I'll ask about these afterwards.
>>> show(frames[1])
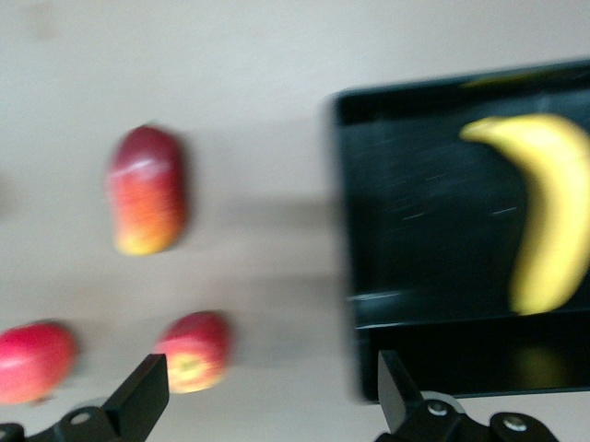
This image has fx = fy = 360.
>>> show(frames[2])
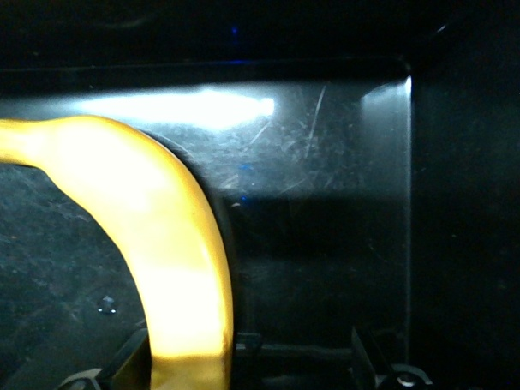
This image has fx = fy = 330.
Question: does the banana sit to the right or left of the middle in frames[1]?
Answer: Right.

